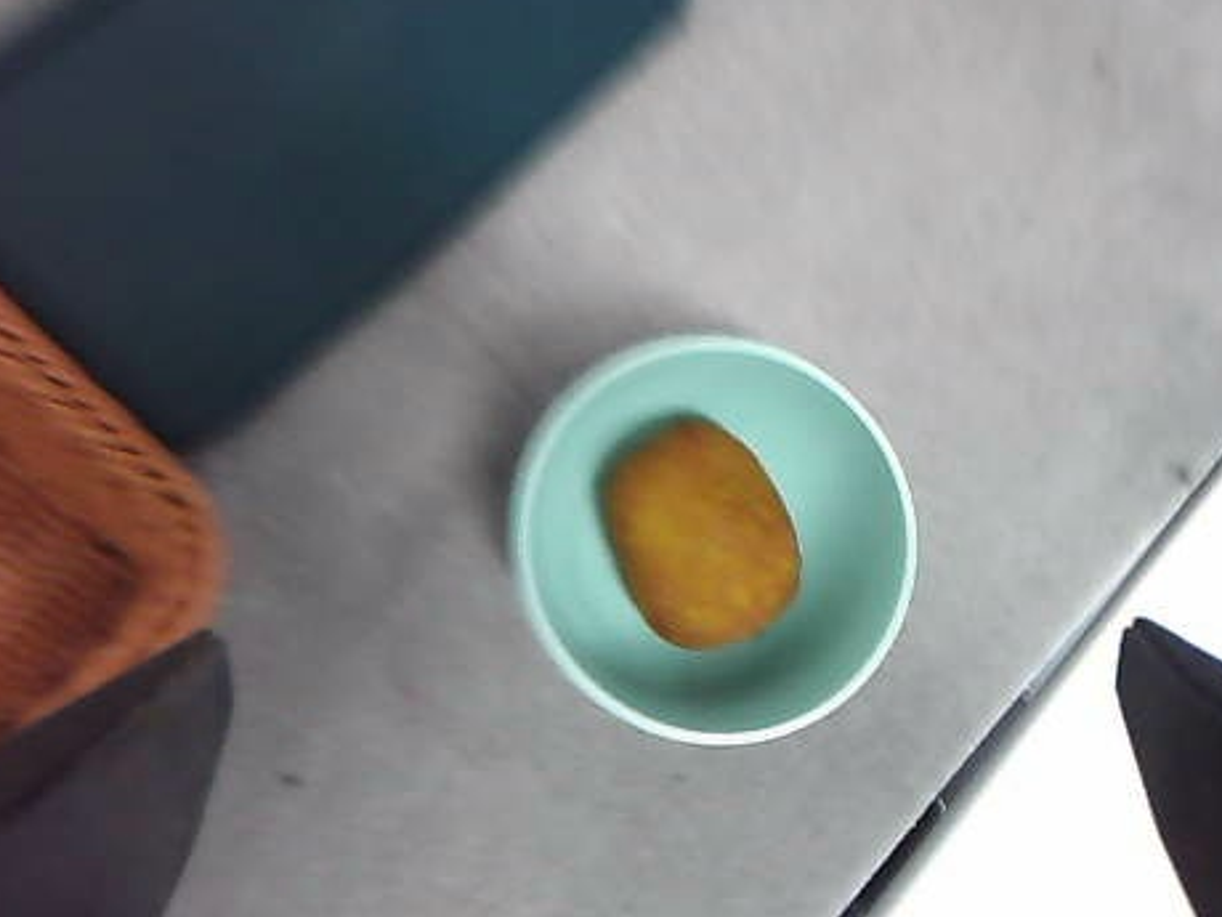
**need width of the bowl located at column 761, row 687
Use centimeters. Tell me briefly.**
12.2 centimeters, roughly.

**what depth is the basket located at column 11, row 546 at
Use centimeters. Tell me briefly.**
Around 38.4 centimeters.

